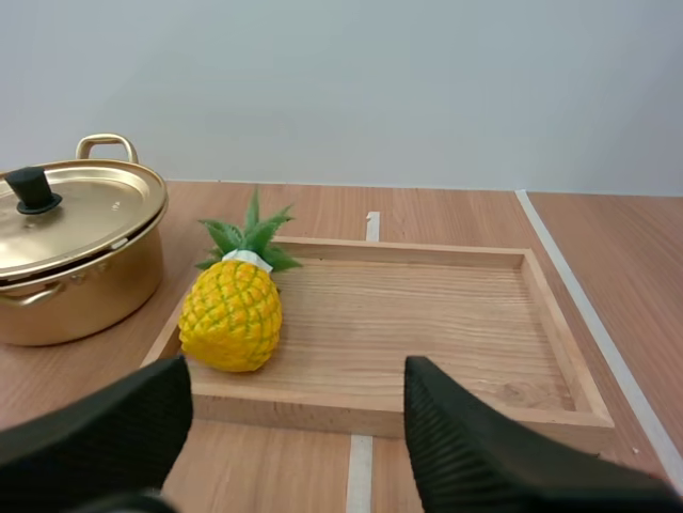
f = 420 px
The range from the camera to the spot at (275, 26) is 39.3 centimetres.
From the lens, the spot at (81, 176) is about 35.1 centimetres away.
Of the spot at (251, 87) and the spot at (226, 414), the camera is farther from the spot at (251, 87).
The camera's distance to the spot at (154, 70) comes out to 42.7 centimetres.
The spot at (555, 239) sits 38.9 centimetres from the camera.
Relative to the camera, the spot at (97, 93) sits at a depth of 44.7 centimetres.
